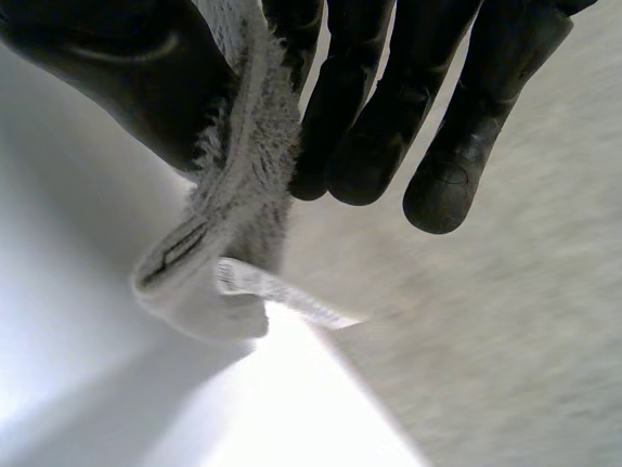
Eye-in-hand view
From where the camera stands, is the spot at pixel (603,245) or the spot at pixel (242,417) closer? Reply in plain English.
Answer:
It's the spot at pixel (242,417).
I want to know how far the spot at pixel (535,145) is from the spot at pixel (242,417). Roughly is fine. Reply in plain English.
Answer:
Roughly 45 centimetres in a straight line.
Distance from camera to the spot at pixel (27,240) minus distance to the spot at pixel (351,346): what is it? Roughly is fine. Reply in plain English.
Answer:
I'd say -27 centimetres.
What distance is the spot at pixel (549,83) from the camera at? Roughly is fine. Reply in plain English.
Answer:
Roughly 51 centimetres.
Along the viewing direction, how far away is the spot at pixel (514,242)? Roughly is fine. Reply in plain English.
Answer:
The camera is 54 centimetres from the spot at pixel (514,242).
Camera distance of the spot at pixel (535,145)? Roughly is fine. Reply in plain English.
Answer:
The depth is 52 centimetres.
